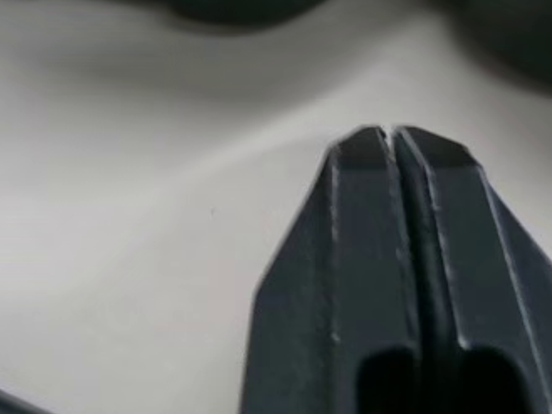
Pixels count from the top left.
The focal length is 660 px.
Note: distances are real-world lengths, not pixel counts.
**dist the spot at pixel (34, 101) to the spot at pixel (133, 158)?**
22 millimetres

**Measured from the camera, is the spot at pixel (477, 200) farther than the spot at pixel (34, 101)? Yes or no?**
no

**Range to the spot at pixel (104, 25)?**
125 millimetres

**what is distance of the spot at pixel (510, 290) to the camera**
59 millimetres

**What is the true 3D distance from the spot at pixel (477, 200) to the spot at pixel (61, 263)?**
69 millimetres

**Judging from the image, how far is the spot at pixel (104, 25) from the spot at pixel (510, 290)?**
93 millimetres

**What is the depth value of the spot at pixel (294, 41)?**
118 millimetres

**Can you tell how far the spot at pixel (133, 158) is from the camera?**
114 millimetres

